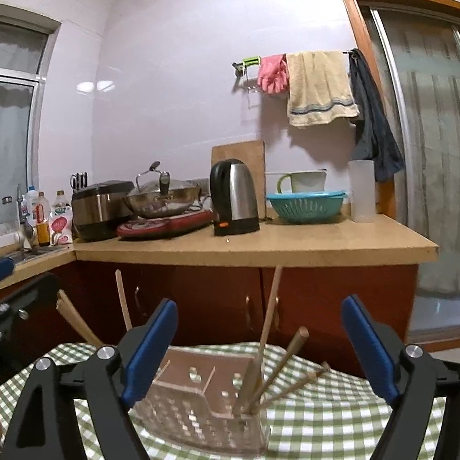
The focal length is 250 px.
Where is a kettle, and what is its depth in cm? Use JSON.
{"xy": [233, 196], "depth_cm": 71.6}
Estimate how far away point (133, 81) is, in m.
1.156
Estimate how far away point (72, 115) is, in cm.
112.0
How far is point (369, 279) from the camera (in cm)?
50.6
